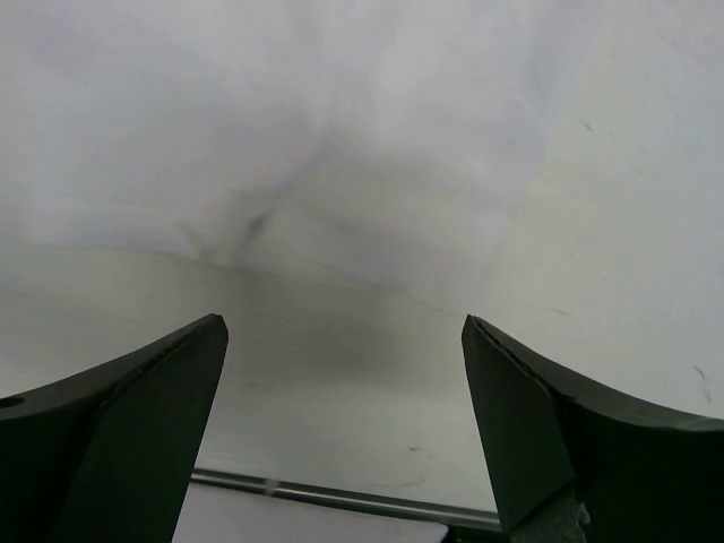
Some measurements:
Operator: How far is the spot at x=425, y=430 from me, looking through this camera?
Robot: Looks like 26.9 cm.
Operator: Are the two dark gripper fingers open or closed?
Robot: The gripper fingers are open, with a wide gap between them.
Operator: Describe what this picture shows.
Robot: Two dark gripper fingers reach in from the lower corners over a scuffed off-white surface with a thin, creased white sheet of material on it, and a dark strip runs along the bottom.
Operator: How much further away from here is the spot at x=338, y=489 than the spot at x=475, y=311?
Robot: The spot at x=338, y=489 is farther by 4.5 cm.
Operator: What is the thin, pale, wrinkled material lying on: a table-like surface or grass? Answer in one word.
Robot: Surface
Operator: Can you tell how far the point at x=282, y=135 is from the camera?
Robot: Roughly 19.1 cm from the viewpoint.
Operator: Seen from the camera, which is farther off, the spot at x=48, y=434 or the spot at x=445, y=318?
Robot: The spot at x=445, y=318 lies farther out.
